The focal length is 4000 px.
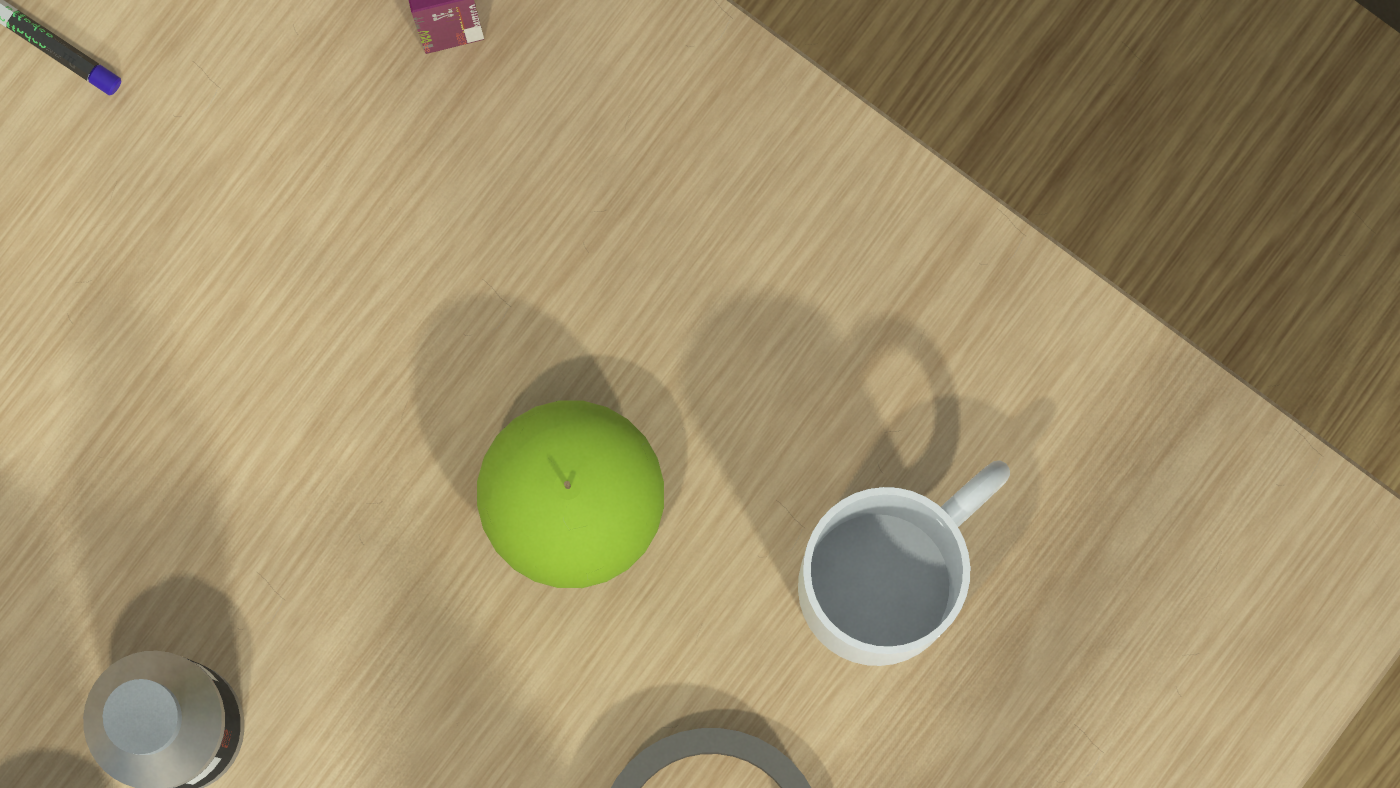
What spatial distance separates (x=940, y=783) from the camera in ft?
5.608

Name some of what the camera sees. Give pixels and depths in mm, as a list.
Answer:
- bottle (163, 722): 1596 mm

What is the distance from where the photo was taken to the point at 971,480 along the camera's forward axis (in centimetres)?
164.4

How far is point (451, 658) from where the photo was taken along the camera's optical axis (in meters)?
1.716

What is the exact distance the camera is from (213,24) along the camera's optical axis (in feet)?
5.738

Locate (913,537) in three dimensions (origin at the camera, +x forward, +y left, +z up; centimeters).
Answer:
(171.8, -9.2, -6.2)

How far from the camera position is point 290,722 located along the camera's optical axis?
67.43 inches

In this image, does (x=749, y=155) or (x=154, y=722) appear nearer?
(x=154, y=722)

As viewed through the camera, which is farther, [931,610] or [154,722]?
[931,610]

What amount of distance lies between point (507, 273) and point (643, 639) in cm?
17.0

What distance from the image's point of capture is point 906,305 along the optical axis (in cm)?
173.4

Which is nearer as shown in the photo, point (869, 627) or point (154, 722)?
point (154, 722)

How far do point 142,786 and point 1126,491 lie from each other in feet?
1.438

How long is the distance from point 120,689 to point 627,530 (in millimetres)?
220

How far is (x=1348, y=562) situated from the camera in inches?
67.73

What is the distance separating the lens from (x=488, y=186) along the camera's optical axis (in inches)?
68.51

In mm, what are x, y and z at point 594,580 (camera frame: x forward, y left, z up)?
(1675, 44, -78)

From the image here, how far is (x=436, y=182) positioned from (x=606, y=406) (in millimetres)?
123
